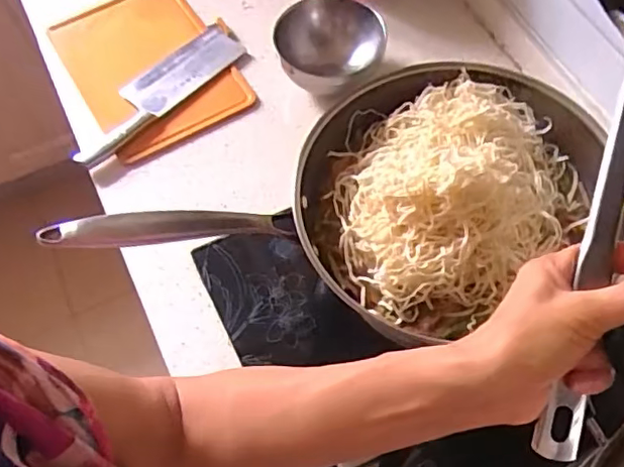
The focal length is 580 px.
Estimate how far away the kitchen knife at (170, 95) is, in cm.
78.1
